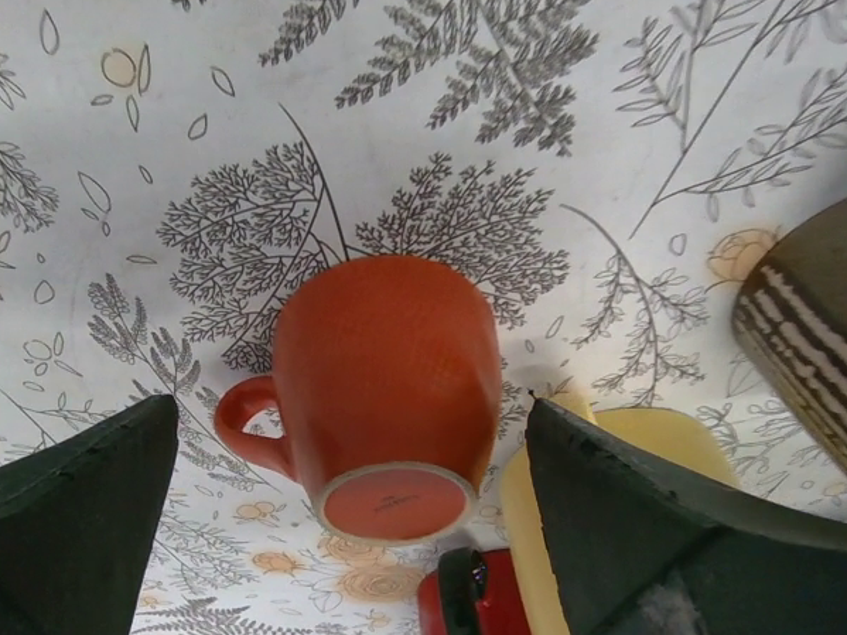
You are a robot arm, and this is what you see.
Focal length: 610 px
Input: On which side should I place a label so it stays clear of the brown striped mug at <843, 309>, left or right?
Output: Left
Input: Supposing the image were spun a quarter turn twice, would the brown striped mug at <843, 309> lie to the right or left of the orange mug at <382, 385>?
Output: Left
